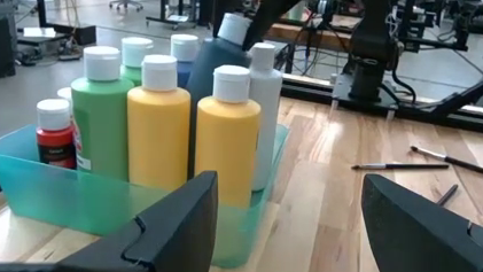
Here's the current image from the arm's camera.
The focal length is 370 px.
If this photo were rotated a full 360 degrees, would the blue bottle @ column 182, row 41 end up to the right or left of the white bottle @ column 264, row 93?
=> left
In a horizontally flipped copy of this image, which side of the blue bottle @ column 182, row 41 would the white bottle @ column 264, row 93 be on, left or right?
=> left
